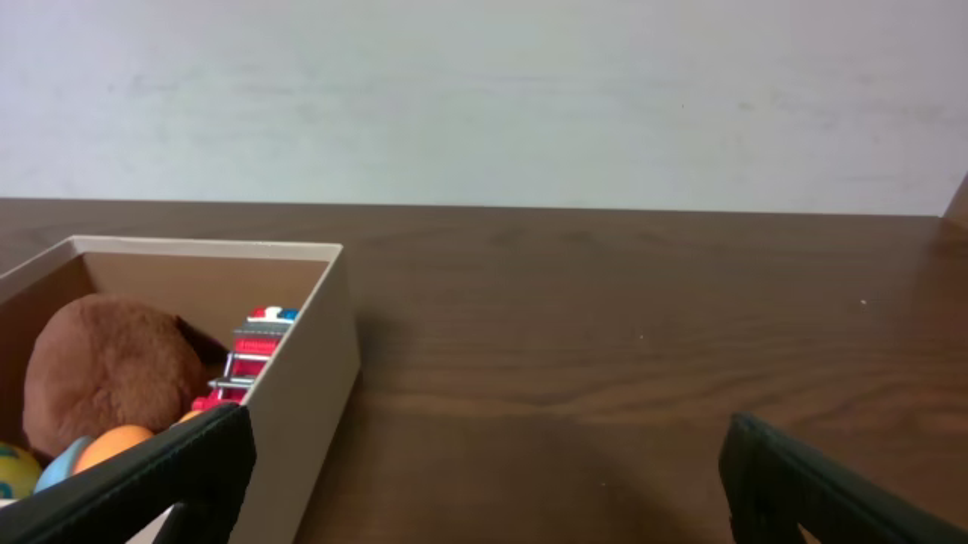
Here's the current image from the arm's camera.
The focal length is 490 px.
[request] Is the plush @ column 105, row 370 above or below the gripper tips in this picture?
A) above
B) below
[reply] A)
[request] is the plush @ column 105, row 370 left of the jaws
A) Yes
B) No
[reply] A)
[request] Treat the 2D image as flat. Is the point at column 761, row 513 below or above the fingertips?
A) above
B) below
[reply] B)
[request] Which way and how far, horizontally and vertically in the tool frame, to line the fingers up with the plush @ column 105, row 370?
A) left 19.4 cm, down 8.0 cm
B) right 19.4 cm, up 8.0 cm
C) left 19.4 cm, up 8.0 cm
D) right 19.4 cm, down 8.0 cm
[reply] A)
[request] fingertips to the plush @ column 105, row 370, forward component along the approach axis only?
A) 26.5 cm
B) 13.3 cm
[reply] B)
